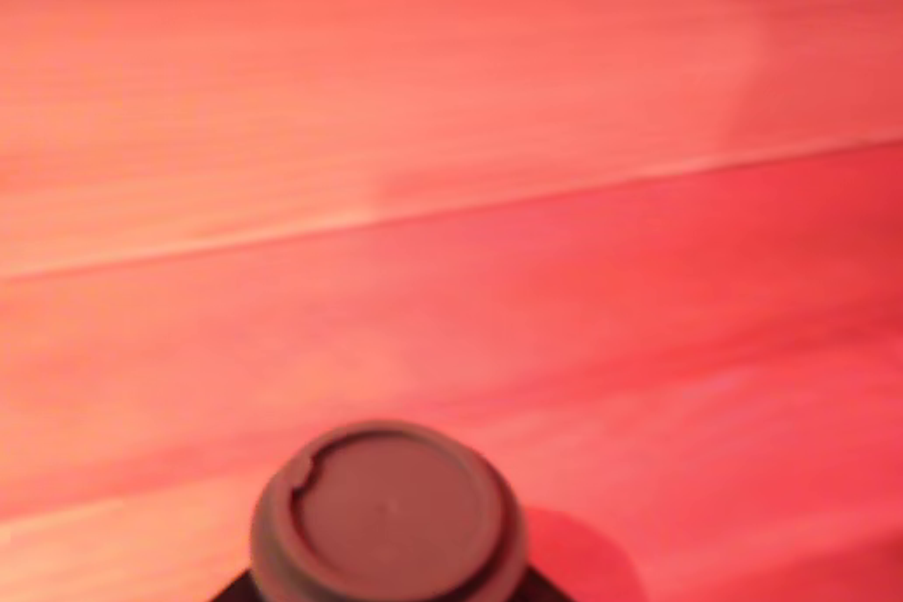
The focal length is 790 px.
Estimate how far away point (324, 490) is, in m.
0.098
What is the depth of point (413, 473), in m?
0.100
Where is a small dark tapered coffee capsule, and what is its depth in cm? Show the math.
Pixel: (391, 559)
Edge pixels: (252, 546), (525, 546)
Size in pixels = 525 - 252 = 273 px
True size ≈ 3.3 cm
Distance from the camera = focal length × true size / size in pixels = 790 × 3.3 / 273 = 9.5 cm
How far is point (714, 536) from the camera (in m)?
0.146
